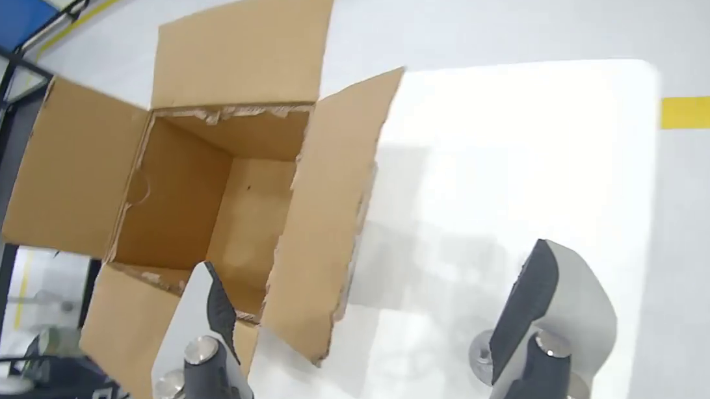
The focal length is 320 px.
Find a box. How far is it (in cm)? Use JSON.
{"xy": [241, 172], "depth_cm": 56.1}
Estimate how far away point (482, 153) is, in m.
0.404
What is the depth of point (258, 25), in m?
0.356
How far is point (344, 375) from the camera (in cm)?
42.3
